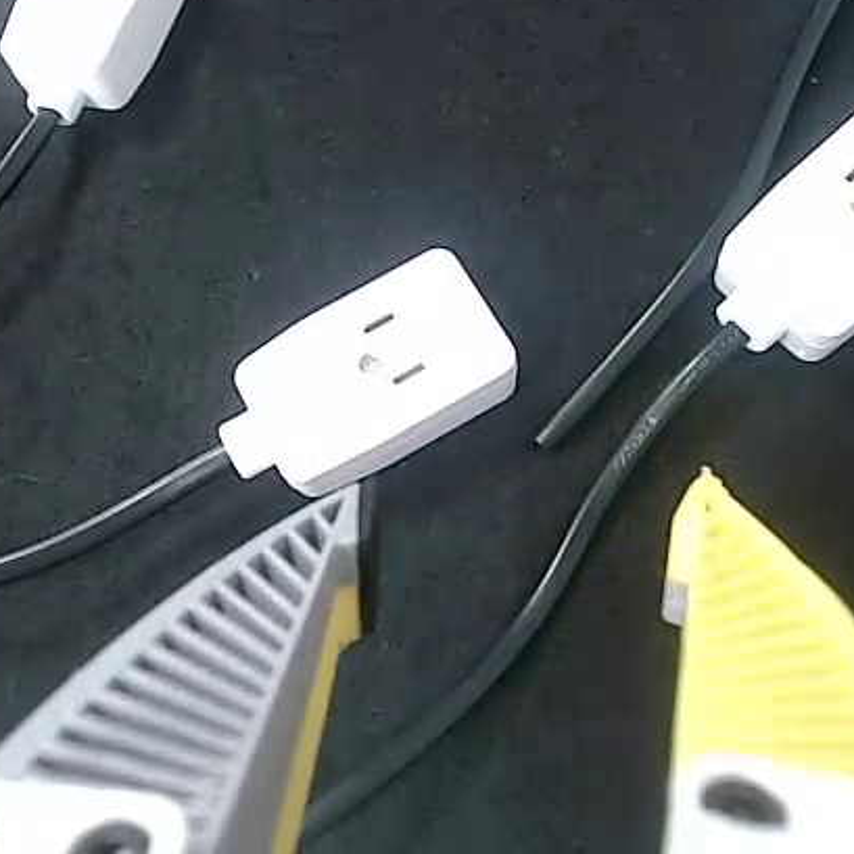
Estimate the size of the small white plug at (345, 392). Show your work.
True span ≈ 5.6 cm
Opposite edges: (230, 456), (491, 311)
Span in pixels = √((491 − 230)² + (456 − 311)²) = 299 px
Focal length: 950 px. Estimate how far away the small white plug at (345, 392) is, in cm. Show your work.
Distance = focal length × true span ÷ span in pixels = 950 × 5.6 ÷ 299 = 17.8 cm
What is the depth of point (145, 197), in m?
0.22
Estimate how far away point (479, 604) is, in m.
0.18
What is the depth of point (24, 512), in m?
0.20
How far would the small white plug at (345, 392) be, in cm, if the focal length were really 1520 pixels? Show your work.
Distance = focal length × true span ÷ span in pixels = 1520 × 5.6 ÷ 299 = 28.5 cm
